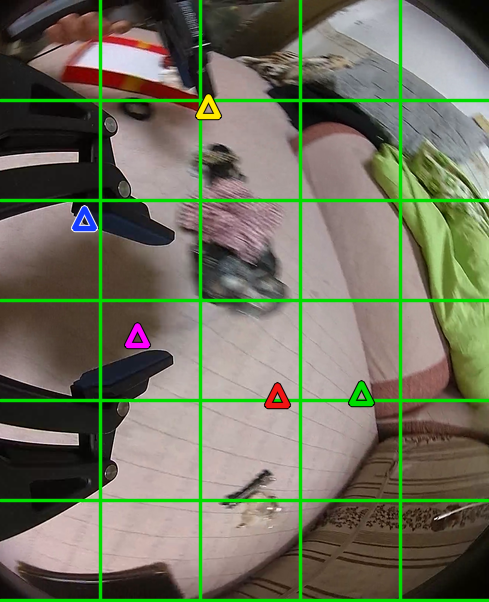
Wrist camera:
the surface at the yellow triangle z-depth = 34.6cm
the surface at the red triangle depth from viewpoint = 24.0cm
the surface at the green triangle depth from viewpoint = 36.9cm
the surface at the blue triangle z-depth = 6.7cm
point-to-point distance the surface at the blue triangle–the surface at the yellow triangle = 44.9cm
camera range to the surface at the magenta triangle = 17.3cm
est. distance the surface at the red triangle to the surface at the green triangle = 25.2cm
